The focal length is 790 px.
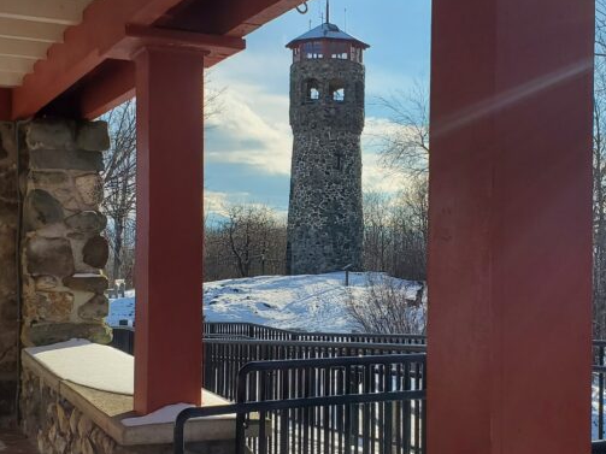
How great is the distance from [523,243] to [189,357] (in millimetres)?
2273

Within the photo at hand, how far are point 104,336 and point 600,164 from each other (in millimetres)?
12653

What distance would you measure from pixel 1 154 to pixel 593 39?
5083 millimetres

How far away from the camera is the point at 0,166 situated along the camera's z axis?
18.9 feet

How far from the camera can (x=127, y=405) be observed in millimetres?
3466

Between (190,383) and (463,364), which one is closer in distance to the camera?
(463,364)

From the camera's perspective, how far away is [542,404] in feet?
4.39

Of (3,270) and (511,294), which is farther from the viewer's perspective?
(3,270)

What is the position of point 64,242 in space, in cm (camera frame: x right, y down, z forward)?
(-162, 11, 552)

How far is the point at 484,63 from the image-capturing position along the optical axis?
133 cm

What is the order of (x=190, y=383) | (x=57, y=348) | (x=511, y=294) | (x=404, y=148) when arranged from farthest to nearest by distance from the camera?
(x=404, y=148) > (x=57, y=348) > (x=190, y=383) > (x=511, y=294)

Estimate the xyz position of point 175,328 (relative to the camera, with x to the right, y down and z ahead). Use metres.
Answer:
(-0.52, 0.42, 3.31)

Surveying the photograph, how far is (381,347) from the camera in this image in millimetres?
5568

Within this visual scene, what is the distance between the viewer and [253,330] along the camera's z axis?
29.4 ft

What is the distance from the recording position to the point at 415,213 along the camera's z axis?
790 inches

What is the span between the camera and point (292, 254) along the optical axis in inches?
1020

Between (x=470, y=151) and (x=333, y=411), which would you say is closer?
(x=470, y=151)

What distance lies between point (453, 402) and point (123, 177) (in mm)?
18252

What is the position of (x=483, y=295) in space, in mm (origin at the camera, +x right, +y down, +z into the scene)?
(304, 115, 1322)

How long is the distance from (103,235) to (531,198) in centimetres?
472

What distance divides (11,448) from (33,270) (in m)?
1.14

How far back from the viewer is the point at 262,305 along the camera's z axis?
19610 mm

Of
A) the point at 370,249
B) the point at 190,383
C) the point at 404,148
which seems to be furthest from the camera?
the point at 370,249
